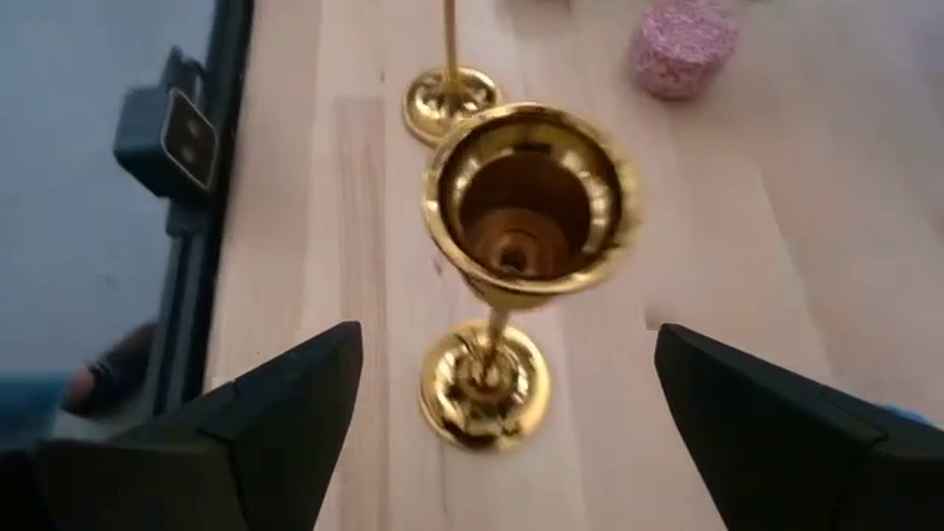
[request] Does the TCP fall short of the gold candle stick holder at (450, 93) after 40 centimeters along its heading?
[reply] nope
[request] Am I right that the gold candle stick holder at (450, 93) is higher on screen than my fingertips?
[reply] Yep.
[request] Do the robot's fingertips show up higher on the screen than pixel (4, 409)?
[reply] Yep.
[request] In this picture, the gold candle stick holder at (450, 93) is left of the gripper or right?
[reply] With the gripper as reference, the gold candle stick holder at (450, 93) sits to the left.
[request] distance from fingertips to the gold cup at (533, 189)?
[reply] Measured from the fingertips, the gold cup at (533, 189) is 1.5 inches away.
